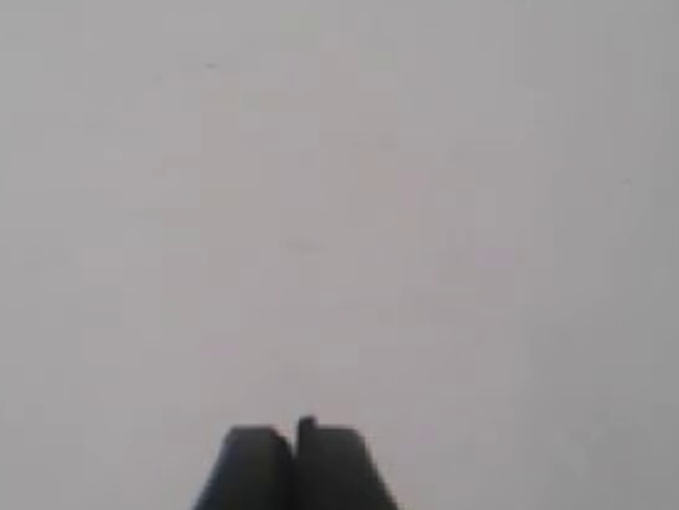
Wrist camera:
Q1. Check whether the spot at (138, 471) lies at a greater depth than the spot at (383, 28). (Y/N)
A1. N

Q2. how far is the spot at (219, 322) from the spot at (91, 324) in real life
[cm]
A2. Straight line: 2.8 centimeters.

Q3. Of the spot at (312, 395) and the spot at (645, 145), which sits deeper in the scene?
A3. The spot at (645, 145) is the farther one.

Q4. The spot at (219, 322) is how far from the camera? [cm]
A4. Maybe 26.0 centimeters.

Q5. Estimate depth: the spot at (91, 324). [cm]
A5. Approximately 26.2 centimeters.

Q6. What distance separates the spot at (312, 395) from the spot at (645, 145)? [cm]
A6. 10.1 centimeters

